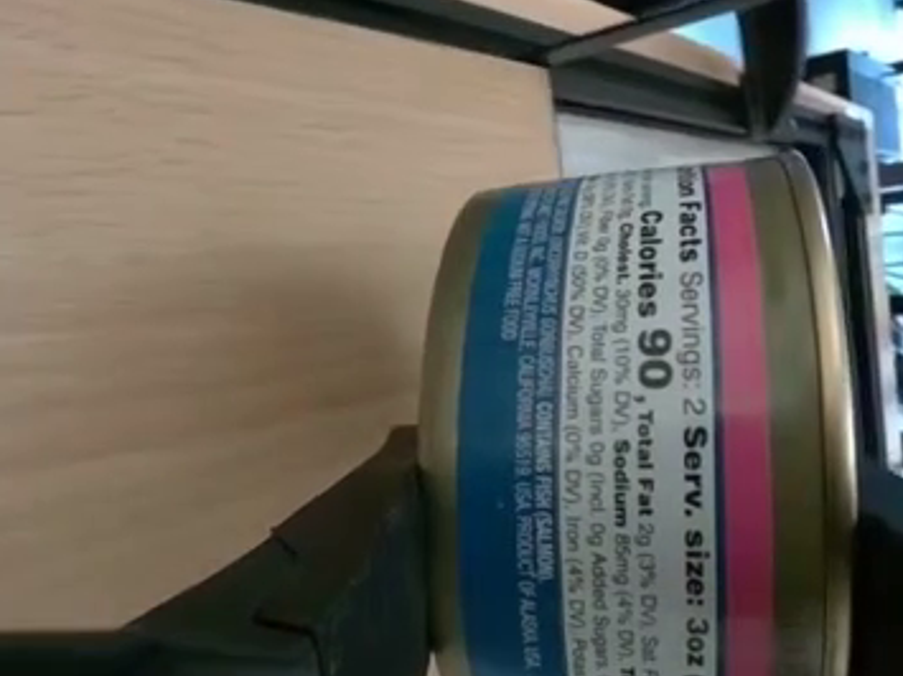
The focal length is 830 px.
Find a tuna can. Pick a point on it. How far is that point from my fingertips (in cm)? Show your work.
Where the fingertips would meet: pixel (605, 472), depth: about 11.0 cm
Tuna can: pixel (637, 410), depth: about 8.2 cm
Ahead = object depth - fingertip depth = 8.2 - 11.0 = -2.8 cm
Right of the fingertips: about 0.1 cm
Down from the fingertips: about -1.1 cm
Distance = sqrt(ahead^2 + right^2 + down^2) = sqrt((-2.8)^2 + 0.1^2 + (-1.1)^2) = 3.0 cm
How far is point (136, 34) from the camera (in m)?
0.12
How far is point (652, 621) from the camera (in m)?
0.08
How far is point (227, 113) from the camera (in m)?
0.13
